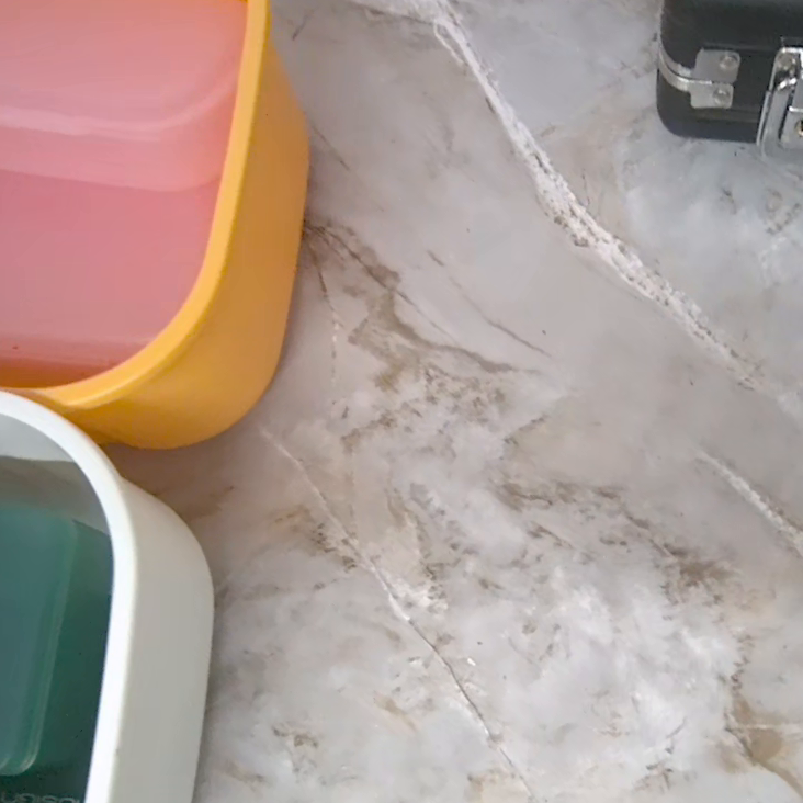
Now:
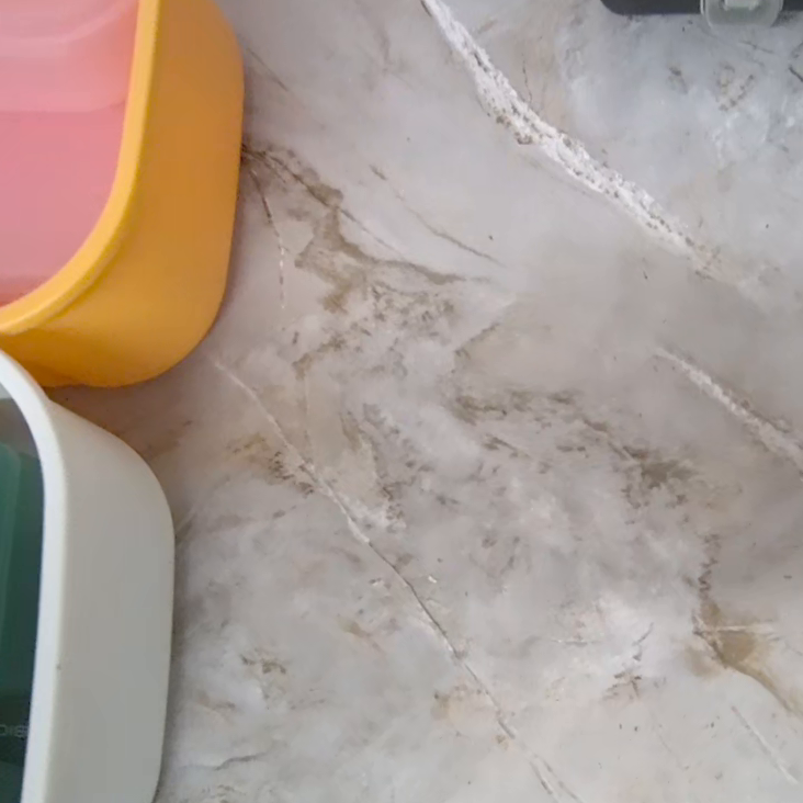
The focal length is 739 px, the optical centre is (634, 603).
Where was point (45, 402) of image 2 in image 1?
[115, 477]
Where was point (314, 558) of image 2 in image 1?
[353, 633]
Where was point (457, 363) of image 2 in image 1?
[506, 451]
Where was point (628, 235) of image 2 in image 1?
[676, 342]
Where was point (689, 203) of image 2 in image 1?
[735, 317]
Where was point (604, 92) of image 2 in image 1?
[659, 205]
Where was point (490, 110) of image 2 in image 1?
[549, 210]
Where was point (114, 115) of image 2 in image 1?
[193, 193]
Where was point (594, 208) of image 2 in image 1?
[644, 314]
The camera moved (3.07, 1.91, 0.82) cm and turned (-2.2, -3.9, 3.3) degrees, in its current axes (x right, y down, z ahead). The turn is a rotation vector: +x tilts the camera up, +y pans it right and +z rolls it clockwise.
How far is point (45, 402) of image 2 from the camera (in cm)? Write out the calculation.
In image 1: (115, 477)
Lens distortion: small, but non-square pixels can throw off triangulation
Depth by eye ≈ 19.3 cm
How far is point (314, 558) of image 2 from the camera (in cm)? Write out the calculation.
In image 1: (353, 633)
Lens distortion: small
Without the rotation = (353, 633) rotated by (2.2, 3.9, -3.3) degrees = (411, 619)
Shift in x = 411 − 314 = 97 px
Pixels from centre = 411 − 634 = -223 px
Depth = (focal length × move right − pixels from centre × move ahead) / shift = (739 × 3.07 − (-223) × 0.82) / 97 = (2268.73 − (-182.86)) / 97 = 2451.59 / 97 = 25.3 cm
